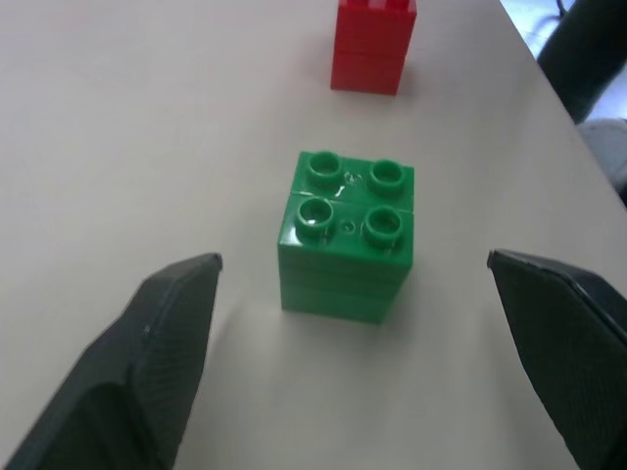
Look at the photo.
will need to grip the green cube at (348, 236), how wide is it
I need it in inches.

1.2 inches.

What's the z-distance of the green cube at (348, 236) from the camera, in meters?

0.090 meters.

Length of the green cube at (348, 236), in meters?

0.044 meters.

